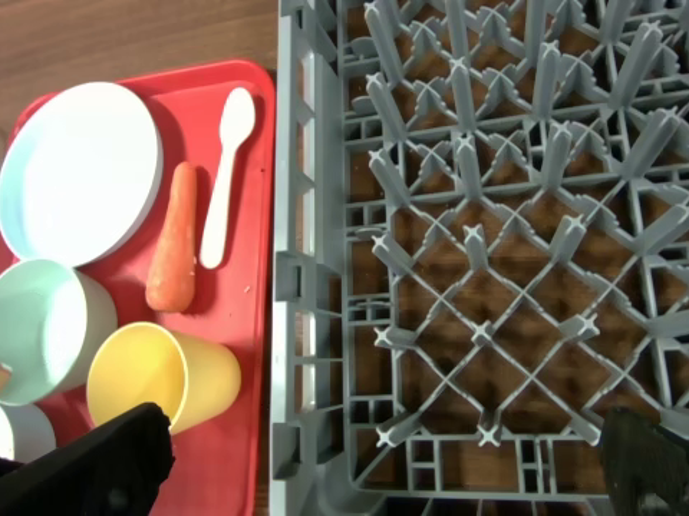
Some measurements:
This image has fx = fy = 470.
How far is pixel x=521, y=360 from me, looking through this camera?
It's roughly 303 millimetres from the lens.
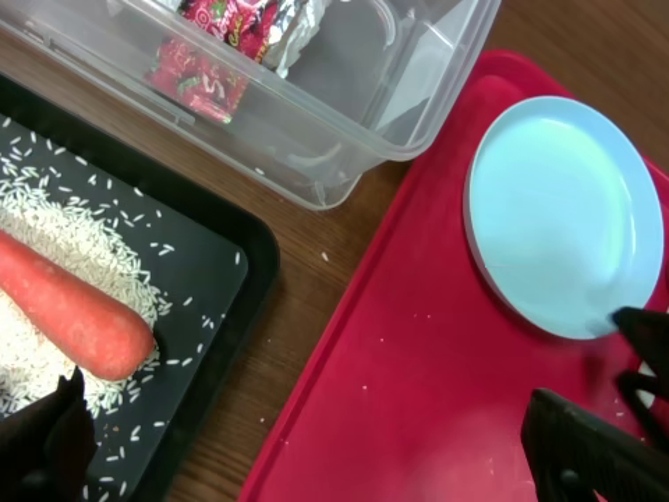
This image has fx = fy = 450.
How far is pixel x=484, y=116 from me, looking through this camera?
It's roughly 359 millimetres from the lens.
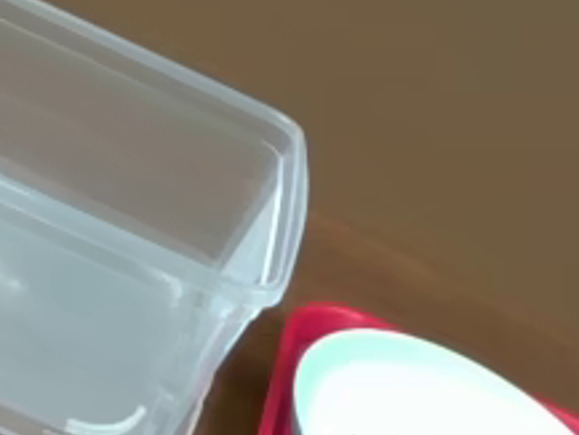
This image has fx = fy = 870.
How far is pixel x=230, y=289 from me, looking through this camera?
It's roughly 281 millimetres from the lens.
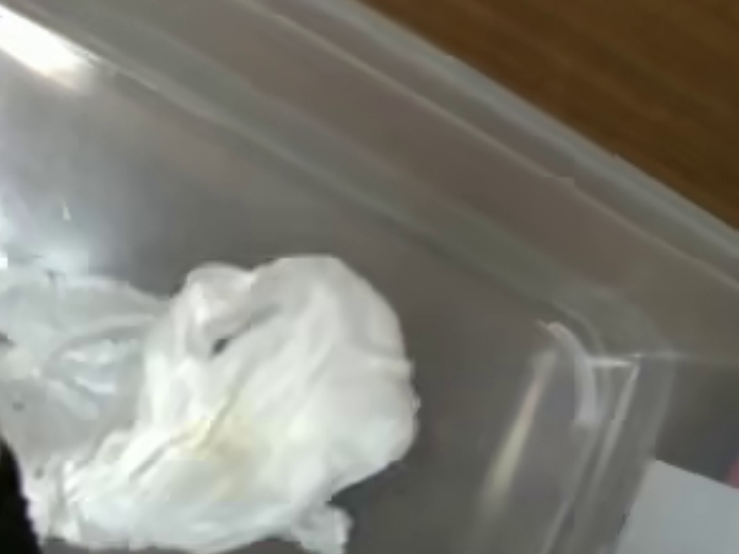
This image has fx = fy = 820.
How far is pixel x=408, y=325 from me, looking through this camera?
It's roughly 276 millimetres from the lens.
